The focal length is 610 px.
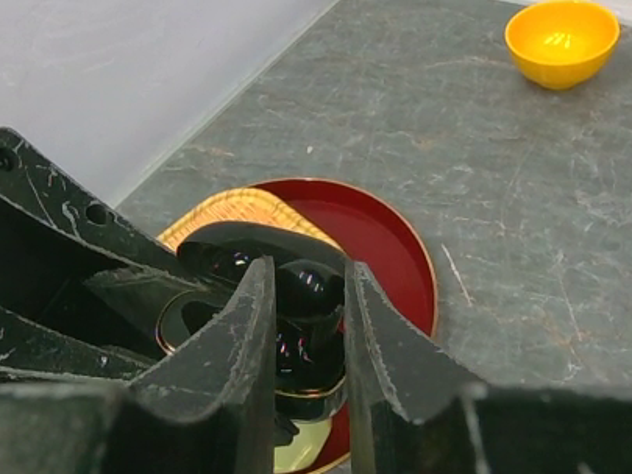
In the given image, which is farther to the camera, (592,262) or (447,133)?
(447,133)

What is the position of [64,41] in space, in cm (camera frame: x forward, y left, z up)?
(64.6, 27.2, 21.2)

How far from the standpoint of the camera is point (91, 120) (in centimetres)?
71.1

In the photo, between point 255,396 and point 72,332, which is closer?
point 255,396

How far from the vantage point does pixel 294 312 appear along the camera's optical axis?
15.2 centimetres

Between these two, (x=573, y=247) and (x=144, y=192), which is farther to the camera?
(x=144, y=192)

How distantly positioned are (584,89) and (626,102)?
0.147 ft

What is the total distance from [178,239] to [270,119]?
0.209 metres

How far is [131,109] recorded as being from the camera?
0.748 metres

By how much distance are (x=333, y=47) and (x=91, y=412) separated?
79.8cm

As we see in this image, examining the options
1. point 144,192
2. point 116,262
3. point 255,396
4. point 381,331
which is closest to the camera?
point 255,396

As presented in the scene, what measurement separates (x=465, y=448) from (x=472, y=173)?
588mm

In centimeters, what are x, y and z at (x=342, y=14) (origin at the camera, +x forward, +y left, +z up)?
(83.0, -3.7, 31.0)

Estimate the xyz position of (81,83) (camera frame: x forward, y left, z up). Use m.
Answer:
(0.683, 0.266, 0.175)

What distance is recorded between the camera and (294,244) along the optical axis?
161 mm

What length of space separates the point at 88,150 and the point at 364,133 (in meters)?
0.330

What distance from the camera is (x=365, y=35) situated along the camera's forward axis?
0.788m

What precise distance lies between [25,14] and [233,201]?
285 millimetres

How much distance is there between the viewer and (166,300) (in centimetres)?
18.9

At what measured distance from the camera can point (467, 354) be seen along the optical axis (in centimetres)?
49.3

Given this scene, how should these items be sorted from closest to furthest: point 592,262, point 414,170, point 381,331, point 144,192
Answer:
point 381,331 < point 592,262 < point 414,170 < point 144,192

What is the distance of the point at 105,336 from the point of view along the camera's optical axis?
8.37 inches

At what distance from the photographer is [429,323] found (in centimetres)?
50.1
